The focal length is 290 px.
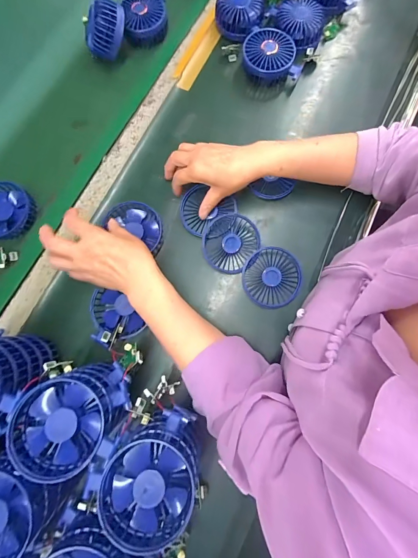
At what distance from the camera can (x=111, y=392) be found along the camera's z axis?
35.9cm

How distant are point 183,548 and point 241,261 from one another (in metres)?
0.359

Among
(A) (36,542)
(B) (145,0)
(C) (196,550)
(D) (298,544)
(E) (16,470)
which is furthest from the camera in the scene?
(B) (145,0)

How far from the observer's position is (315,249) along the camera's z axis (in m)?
0.447

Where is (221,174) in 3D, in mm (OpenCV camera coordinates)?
(19, -147, 378)

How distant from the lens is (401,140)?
32.8 cm

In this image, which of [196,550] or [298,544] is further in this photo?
[196,550]

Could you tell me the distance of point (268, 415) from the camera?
0.294 meters

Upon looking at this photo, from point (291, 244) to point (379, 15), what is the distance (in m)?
0.469

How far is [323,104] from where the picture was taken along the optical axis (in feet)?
1.474

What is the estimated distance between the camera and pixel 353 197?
42.9 cm

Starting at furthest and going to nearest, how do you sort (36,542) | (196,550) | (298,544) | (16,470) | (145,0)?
(145,0), (196,550), (36,542), (16,470), (298,544)

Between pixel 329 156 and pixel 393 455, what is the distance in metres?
0.337

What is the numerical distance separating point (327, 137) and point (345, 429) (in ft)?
1.156

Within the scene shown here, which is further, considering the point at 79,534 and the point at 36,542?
the point at 36,542

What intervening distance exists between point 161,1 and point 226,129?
0.838 feet

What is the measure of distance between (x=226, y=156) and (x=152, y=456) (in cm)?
36.1

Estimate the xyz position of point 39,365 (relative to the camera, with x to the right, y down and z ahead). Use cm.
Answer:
(-20.7, 10.0, 39.8)

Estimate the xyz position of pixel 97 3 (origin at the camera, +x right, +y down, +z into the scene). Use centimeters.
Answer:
(-17.5, -43.8, 41.4)

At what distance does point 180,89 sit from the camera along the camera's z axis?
465 mm

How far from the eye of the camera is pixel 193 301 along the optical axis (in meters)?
0.450

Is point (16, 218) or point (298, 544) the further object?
point (16, 218)

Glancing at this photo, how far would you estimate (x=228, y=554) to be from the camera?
1.454ft
